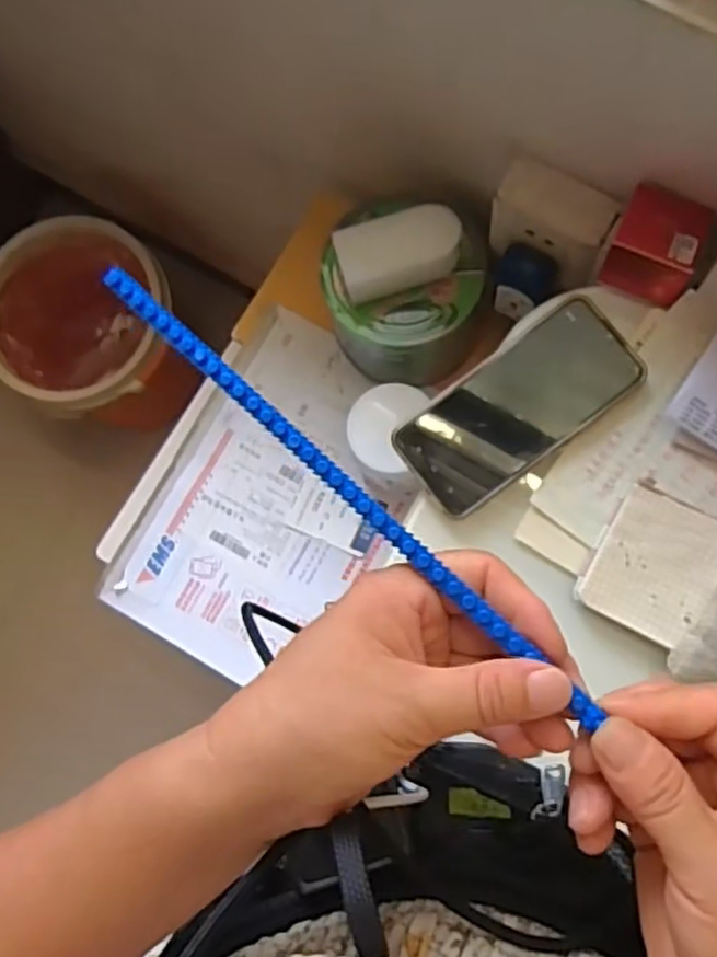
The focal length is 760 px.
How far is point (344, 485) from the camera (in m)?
0.265
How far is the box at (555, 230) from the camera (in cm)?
57.3
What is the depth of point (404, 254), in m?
0.575
